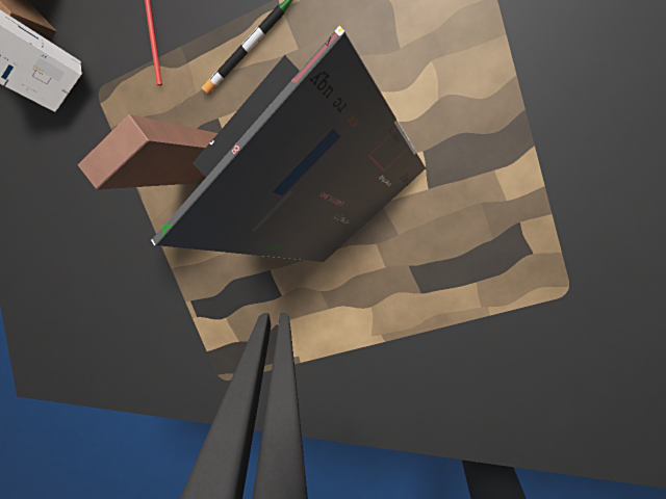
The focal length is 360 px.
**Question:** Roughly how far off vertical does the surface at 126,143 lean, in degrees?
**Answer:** 90

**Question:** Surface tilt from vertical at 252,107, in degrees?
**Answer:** 90

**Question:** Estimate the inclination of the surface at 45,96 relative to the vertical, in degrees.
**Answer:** 39

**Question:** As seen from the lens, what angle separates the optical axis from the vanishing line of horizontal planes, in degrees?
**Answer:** 75

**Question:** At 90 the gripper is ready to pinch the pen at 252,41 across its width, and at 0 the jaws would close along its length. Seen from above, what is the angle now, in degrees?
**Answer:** 39

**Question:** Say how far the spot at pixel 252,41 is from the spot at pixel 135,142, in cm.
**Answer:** 18.6

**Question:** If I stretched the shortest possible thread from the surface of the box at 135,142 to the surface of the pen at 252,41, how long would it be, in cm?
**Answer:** 4.3

